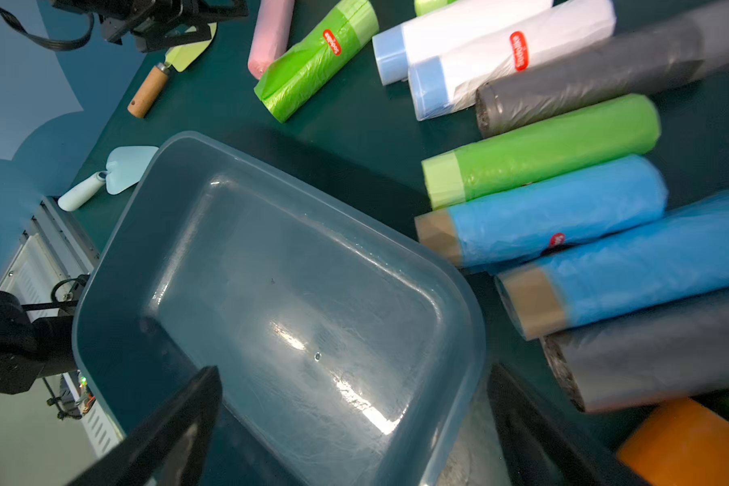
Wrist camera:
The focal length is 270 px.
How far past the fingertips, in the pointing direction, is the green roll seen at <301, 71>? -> 27.9cm
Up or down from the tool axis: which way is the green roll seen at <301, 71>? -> up
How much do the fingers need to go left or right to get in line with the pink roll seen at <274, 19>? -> 8.9cm left
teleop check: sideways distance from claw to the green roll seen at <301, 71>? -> 5.2cm left
